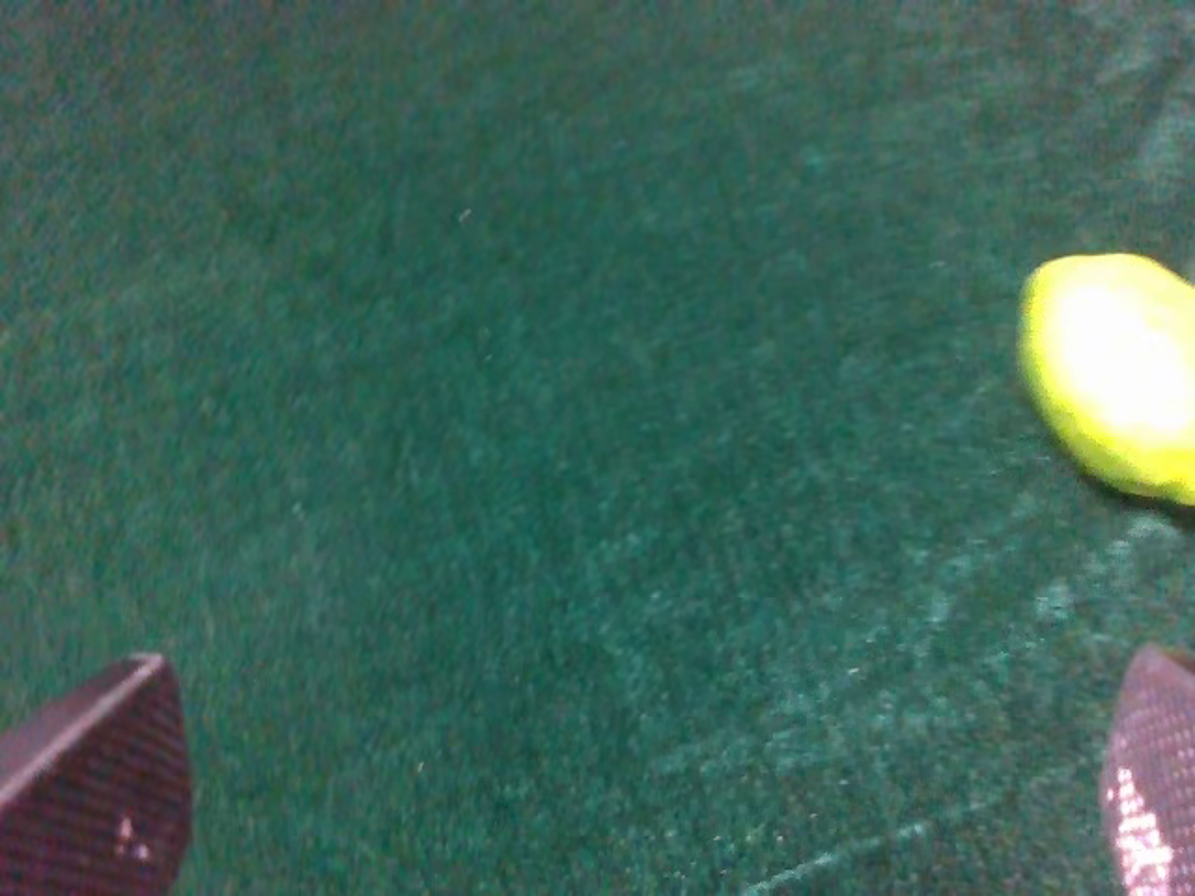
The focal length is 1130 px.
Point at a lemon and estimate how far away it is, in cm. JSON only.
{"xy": [1106, 350], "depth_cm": 34.7}
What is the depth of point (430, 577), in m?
0.389
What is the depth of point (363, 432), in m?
0.407
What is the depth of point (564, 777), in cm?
36.7
